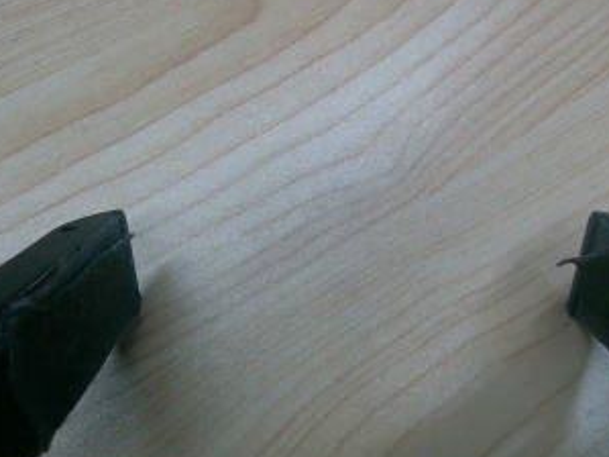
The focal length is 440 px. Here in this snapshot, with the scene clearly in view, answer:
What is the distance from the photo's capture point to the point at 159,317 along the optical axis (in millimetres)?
97

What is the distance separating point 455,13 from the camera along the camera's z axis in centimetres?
13.1

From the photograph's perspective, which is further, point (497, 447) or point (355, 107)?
point (355, 107)

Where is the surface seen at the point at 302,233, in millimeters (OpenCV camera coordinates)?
(0, 1, 104)

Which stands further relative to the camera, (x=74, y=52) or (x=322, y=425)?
(x=74, y=52)

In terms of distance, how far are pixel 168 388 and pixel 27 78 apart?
9.6cm

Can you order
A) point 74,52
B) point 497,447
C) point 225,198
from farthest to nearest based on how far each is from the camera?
point 74,52 > point 225,198 > point 497,447

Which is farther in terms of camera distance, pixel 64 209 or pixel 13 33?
pixel 13 33

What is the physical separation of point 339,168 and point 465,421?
0.207 feet

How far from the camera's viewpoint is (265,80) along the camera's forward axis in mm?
123

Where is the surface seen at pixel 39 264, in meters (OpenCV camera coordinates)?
(-0.039, 0.005, 0.066)

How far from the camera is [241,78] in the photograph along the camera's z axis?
0.123 metres

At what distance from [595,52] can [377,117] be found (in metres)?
0.068

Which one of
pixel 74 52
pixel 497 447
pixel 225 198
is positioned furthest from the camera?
pixel 74 52

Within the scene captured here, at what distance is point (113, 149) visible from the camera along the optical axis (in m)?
0.115

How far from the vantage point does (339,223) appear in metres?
0.104

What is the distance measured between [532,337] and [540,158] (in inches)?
1.82

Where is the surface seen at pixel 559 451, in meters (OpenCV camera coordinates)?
(0.049, 0.043, 0.083)

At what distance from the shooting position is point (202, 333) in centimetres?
9.5

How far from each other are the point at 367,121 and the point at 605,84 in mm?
68

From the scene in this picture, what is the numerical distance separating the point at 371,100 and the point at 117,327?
0.083m

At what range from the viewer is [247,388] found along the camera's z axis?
90 mm

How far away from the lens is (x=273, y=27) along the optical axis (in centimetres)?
13.1
